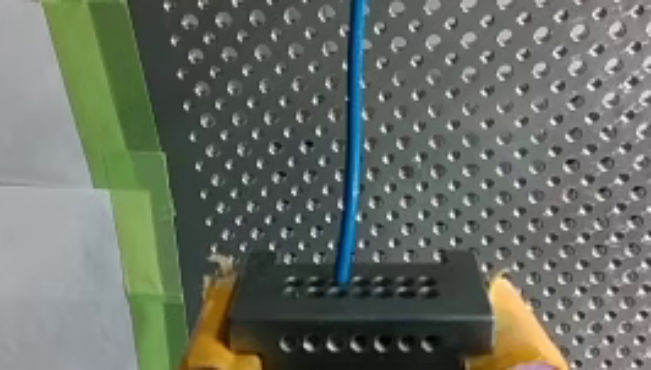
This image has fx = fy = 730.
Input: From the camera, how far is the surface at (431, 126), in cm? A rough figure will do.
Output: ~44 cm.
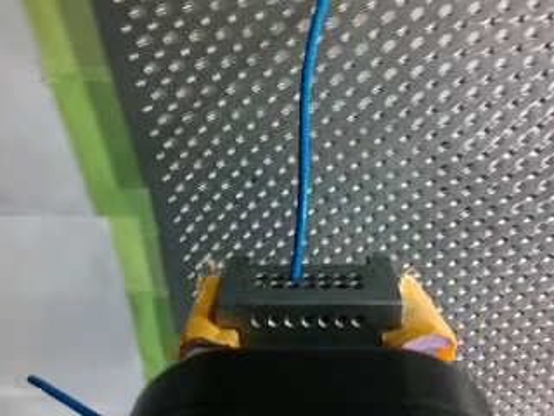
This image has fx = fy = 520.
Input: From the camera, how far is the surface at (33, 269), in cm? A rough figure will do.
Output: ~51 cm.
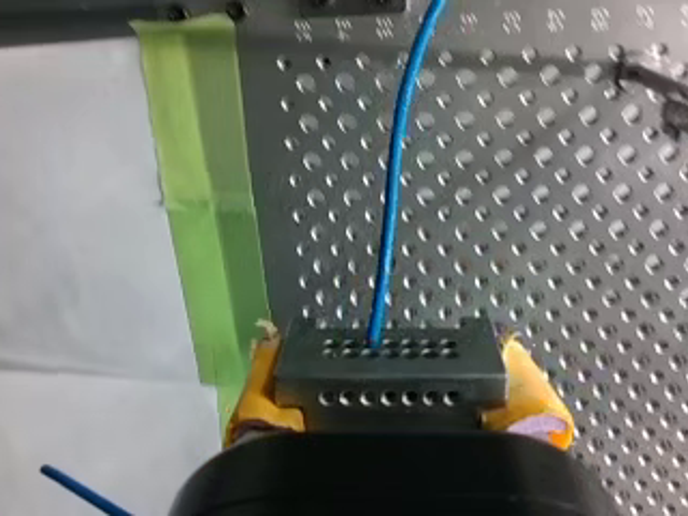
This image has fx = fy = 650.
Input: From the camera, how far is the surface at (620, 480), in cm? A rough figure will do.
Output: ~39 cm.
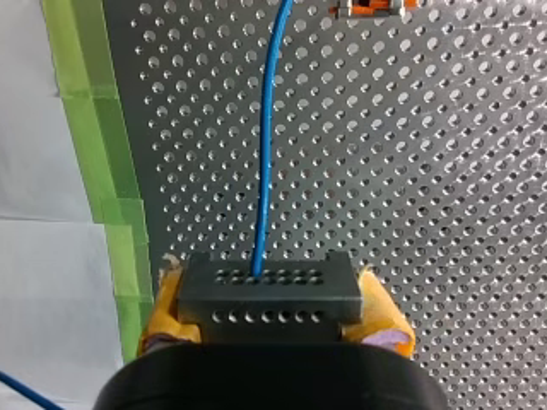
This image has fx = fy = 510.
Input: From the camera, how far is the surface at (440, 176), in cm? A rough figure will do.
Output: ~45 cm.
